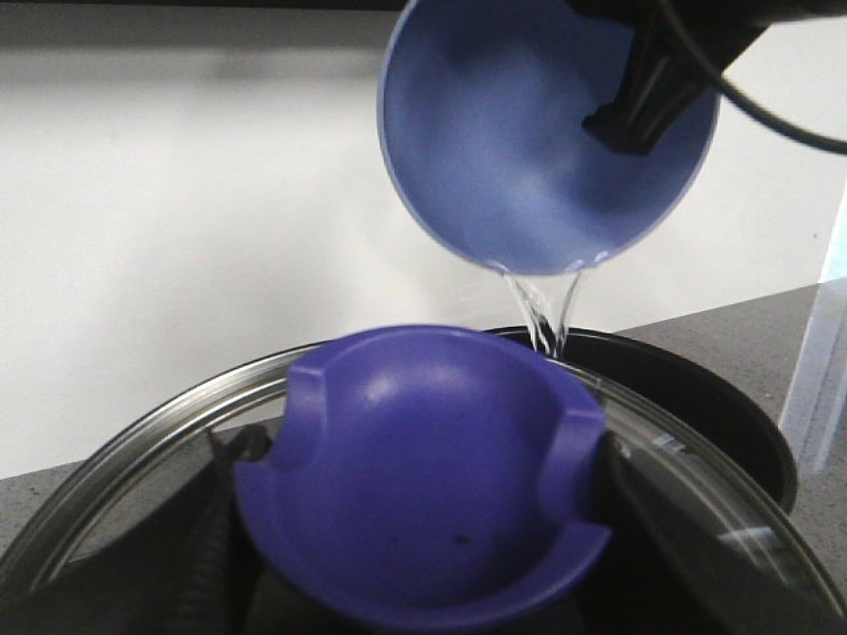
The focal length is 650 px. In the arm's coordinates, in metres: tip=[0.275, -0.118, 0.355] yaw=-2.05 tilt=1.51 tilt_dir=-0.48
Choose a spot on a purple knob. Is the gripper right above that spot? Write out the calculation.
Purple knob: pixel (424, 478)
Spot straight below the gripper: (422, 476)
Gap right in the picture ≈ 0.001 m
Gap up in the picture ≈ -0.005 m
Picture right, in the arm's axes = (cos(yaw), sin(yaw)) = (cos(-2.05), sin(-2.05)) = (-0.461, -0.887)
Picture up, in the arm's axes = (-sin(yaw), cos(yaw)) = (0.887, -0.461)
Move = gap right × picture right + gap up × picture up = 0.001 × (-0.461, -0.887) + (-0.005) × (0.887, -0.461) = (-0.005, 0.001) m
Goal = tip + move = (0.275, -0.118) + (-0.005, 0.001) = (0.270, -0.117) m
Length of the move = √((-0.005)² + 0.001²) = 0.005 m
Lined up (within 0.02 m)? 0.005 < 0.02, so yes
